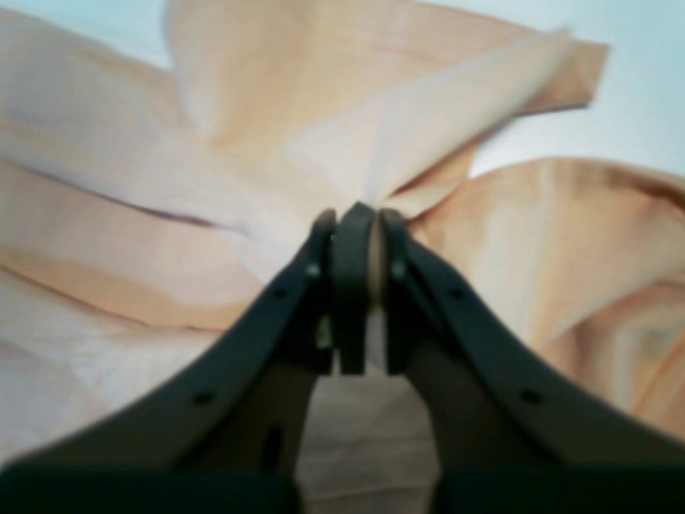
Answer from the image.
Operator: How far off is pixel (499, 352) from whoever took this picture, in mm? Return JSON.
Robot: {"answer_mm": 65}
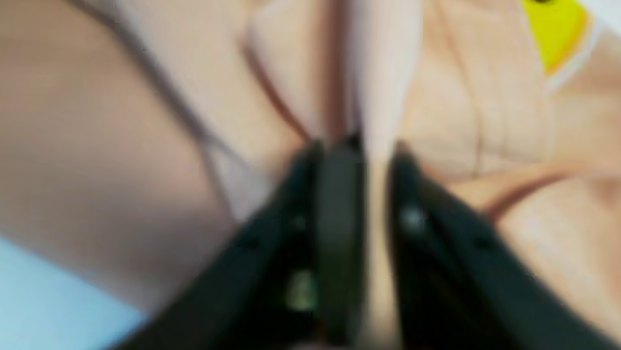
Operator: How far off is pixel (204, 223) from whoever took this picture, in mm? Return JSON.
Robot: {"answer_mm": 158}
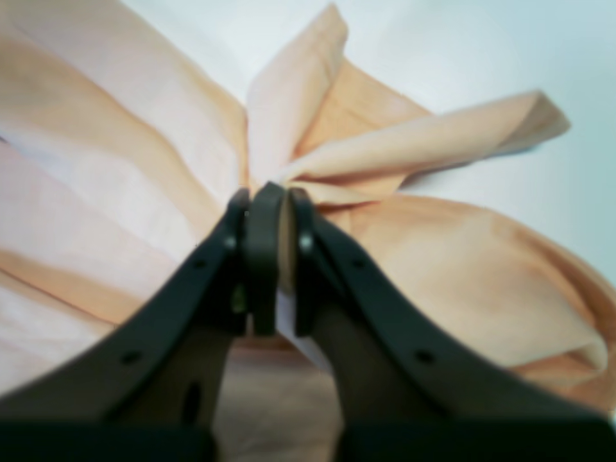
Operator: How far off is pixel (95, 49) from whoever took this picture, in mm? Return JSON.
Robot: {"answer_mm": 174}
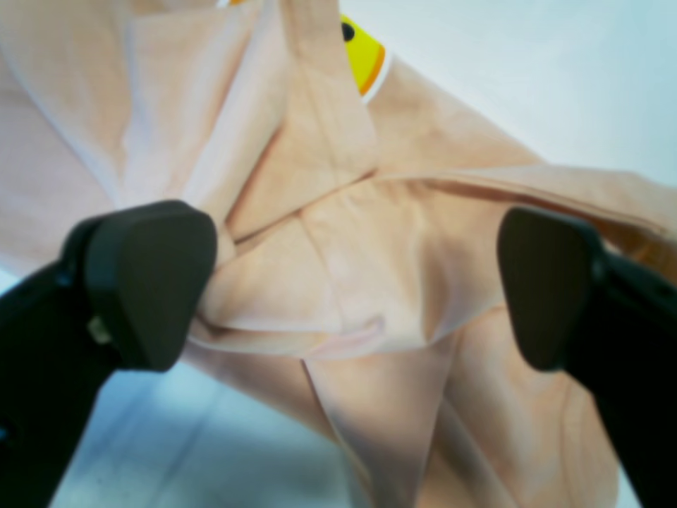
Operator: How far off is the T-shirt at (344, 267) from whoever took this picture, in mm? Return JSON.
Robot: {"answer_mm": 130}
